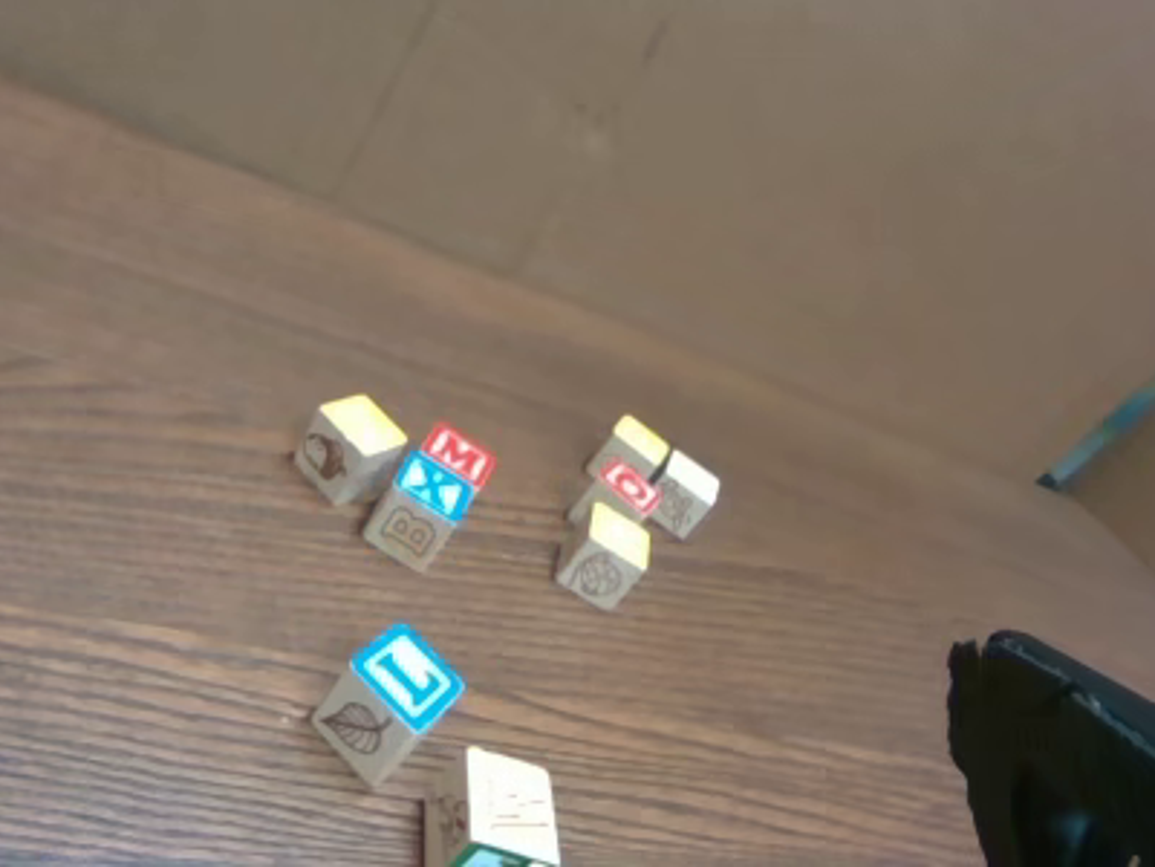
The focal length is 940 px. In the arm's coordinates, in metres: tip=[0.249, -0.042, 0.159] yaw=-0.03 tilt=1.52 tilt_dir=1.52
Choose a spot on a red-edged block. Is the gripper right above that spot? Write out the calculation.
Red-edged block: pixel (451, 449)
Going straight down, the gripper lands: below the picture
Gap right in the picture ≈ 0.074 m
Gap up in the picture ≈ 0.265 m
Picture right, in the arm's axes = (cos(yaw), sin(yaw)) = (cos(-0.03), sin(-0.03)) = (1.000, -0.030)
Picture up, in the arm's axes = (-sin(yaw), cos(yaw)) = (0.030, 1.000)
Move = gap right × picture right + gap up × picture up = 0.074 × (1.000, -0.030) + 0.265 × (0.030, 1.000) = (0.082, 0.263) m
Target = tip + move = (0.249, -0.042) + (0.082, 0.263) = (0.331, 0.221) m
Distance to move = √(0.082² + 0.263²) = 0.275 m
Lined up (within 0.02 m)? 0.275 ≥ 0.02, so no
